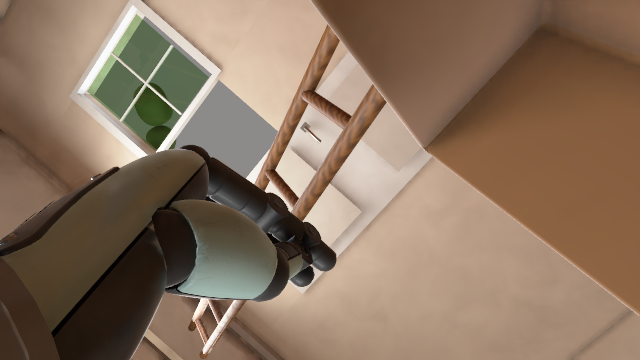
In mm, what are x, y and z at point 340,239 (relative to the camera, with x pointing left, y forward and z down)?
(-161, 2450, 468)

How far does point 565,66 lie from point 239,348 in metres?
2.944

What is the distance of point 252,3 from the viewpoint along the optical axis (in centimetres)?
231.3

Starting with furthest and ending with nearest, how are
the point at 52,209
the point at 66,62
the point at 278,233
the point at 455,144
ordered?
the point at 66,62, the point at 455,144, the point at 278,233, the point at 52,209

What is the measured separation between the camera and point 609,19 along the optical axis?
0.231 metres

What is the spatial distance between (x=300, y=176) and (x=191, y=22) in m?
1.448

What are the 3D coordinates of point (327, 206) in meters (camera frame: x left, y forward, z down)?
(-0.057, 2.386, 0.203)

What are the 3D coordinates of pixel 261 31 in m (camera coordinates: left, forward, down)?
(0.438, 2.332, -1.112)

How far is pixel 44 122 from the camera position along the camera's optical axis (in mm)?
2666

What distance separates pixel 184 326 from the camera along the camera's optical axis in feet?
7.966

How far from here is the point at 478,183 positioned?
0.278 metres

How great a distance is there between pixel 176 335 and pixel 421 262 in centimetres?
192.9

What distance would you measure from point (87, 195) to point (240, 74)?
252.9cm

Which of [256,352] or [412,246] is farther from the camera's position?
[256,352]

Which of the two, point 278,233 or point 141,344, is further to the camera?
point 141,344

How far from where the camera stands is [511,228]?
2.293 m

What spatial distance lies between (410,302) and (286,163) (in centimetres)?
146.9

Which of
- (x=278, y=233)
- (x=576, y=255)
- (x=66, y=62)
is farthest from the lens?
(x=66, y=62)

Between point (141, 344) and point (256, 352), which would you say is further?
point (256, 352)

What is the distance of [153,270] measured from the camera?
0.063m

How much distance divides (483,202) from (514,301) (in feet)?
2.644

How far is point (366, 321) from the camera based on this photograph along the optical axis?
2.536 metres

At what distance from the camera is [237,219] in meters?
0.085
